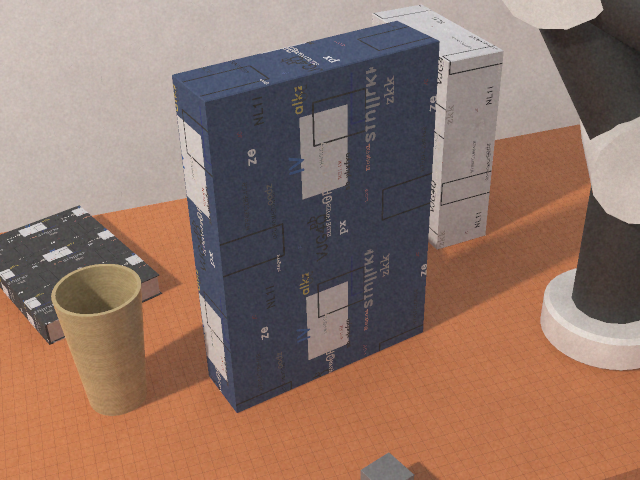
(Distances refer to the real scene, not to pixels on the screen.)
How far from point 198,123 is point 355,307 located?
0.750ft

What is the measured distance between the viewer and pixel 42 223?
3.018 feet

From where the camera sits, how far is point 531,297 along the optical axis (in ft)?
2.73

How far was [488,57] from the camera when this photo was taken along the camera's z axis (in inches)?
31.71

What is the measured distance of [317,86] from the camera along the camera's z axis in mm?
599

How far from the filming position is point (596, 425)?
0.69m

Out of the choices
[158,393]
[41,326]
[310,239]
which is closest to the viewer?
[310,239]

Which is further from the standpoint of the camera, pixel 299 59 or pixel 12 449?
pixel 12 449

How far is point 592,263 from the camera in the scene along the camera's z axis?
2.385ft

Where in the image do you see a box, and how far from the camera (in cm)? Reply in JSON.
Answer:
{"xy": [309, 204], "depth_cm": 64.6}

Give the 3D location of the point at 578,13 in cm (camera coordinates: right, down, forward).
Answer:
(17.6, -15.4, 58.9)

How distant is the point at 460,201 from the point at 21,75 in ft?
1.75

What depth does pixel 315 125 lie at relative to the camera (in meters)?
0.61

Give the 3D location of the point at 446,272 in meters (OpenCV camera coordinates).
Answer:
(0.127, 0.033, 0.870)

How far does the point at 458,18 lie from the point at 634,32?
0.61 metres

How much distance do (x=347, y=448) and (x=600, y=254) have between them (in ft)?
0.86

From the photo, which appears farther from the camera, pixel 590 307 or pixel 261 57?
pixel 590 307

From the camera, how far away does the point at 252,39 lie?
1.09m
